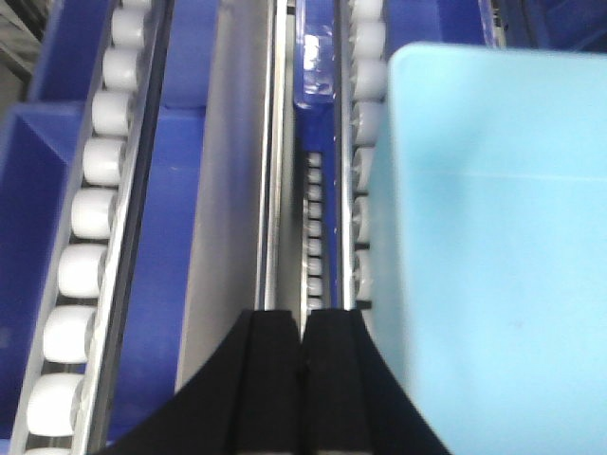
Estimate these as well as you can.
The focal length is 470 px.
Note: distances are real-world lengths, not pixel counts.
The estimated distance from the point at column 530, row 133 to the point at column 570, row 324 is 110 mm.
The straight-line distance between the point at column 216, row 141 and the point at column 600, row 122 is 215 mm.
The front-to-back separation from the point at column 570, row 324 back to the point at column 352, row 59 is 61 mm.
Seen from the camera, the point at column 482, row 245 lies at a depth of 282 mm.
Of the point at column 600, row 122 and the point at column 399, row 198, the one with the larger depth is the point at column 600, row 122.
